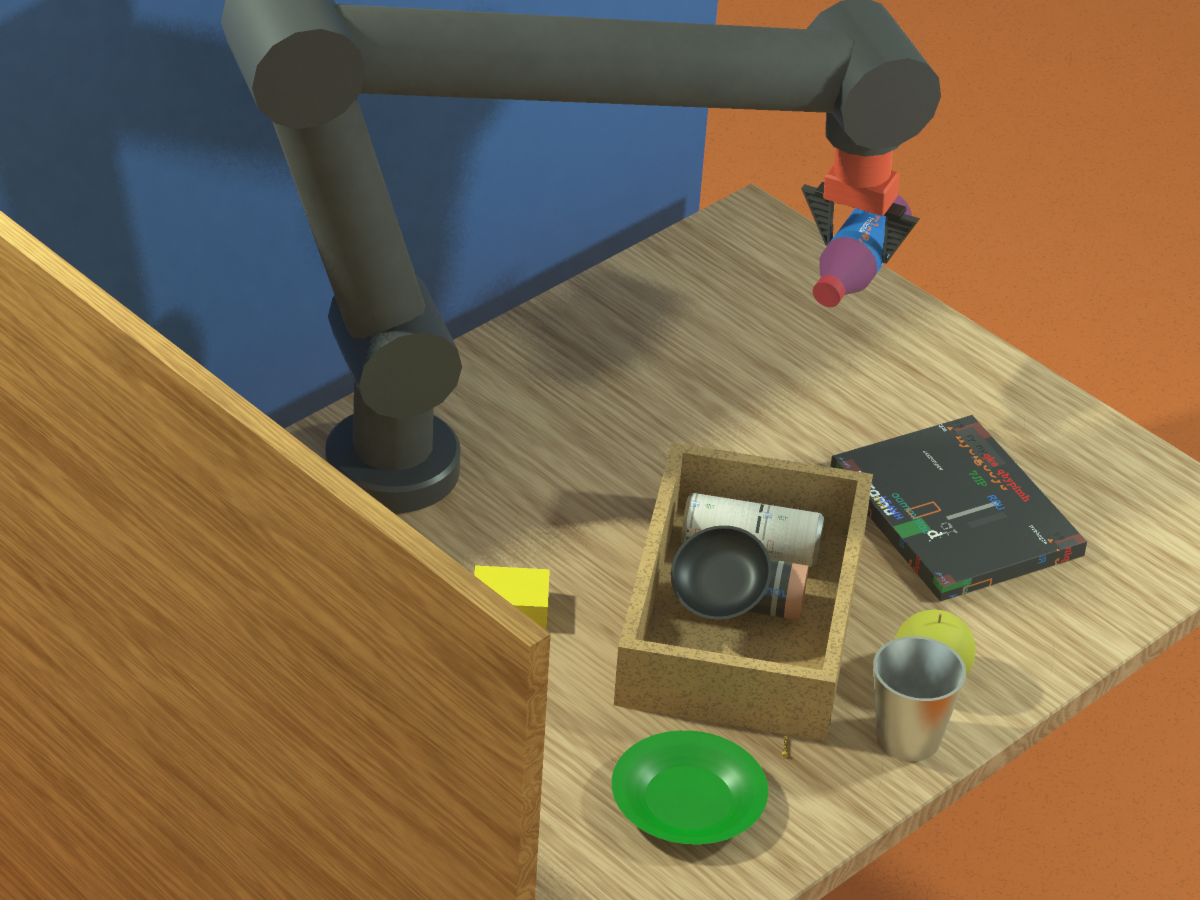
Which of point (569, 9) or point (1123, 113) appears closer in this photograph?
point (569, 9)

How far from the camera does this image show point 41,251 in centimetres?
250.5

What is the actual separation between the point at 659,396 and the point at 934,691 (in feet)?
1.73

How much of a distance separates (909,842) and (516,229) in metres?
0.89

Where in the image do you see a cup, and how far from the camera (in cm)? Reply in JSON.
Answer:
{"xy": [915, 695], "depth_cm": 288.3}

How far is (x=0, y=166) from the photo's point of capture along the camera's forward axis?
111.42 inches

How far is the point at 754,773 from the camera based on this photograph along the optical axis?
9.218 ft

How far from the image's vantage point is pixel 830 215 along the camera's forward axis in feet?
10.29

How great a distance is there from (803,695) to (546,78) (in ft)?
2.00

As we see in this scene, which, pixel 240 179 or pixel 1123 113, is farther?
pixel 1123 113

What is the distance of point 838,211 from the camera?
184.53 inches

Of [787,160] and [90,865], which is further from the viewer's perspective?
[787,160]

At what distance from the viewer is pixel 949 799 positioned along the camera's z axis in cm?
284.6

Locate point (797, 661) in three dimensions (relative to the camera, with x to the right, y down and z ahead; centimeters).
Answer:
(18.7, 20.0, 294.4)

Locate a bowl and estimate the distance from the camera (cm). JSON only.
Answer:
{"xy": [721, 572], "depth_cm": 295.7}

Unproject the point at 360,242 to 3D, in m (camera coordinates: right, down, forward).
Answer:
(-0.222, -0.192, 2.883)

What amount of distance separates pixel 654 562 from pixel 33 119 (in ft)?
2.31

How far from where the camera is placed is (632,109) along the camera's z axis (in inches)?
136.59

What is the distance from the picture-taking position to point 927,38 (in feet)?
16.65
